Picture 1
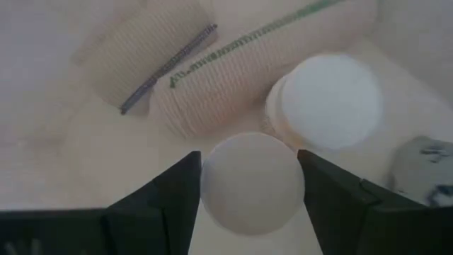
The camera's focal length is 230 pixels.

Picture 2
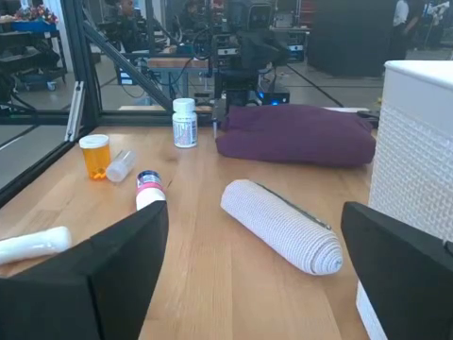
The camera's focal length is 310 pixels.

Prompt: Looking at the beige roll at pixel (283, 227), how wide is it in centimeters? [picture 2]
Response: 5

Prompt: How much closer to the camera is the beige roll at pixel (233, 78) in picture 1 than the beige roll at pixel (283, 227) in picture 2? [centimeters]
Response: 17

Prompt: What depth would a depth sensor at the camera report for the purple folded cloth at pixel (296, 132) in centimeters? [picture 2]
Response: 56

